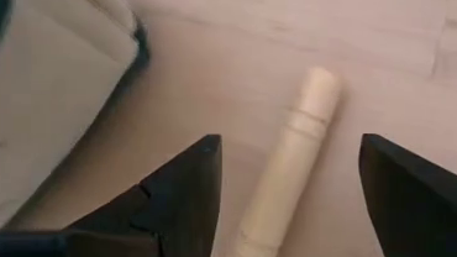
The straight-line distance between the gripper tips and the wooden handle at (285,177) is 4.9 centimeters.
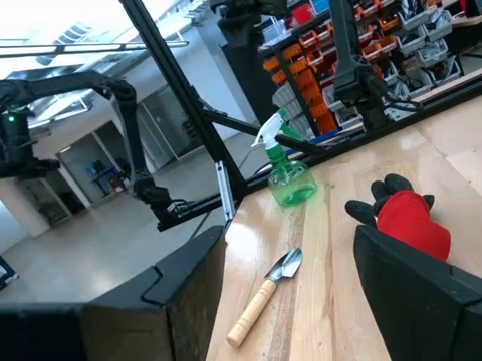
The straight-line distance between the gripper tips and the wooden handle at (240,330) is 29.7 centimeters.
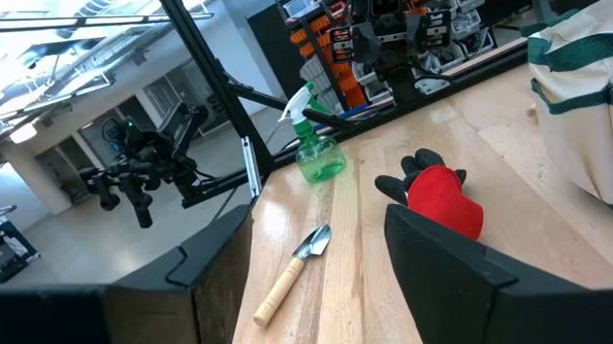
The straight-line distance between the gripper tips and the red glove at (432,183) is 26.0 centimeters.
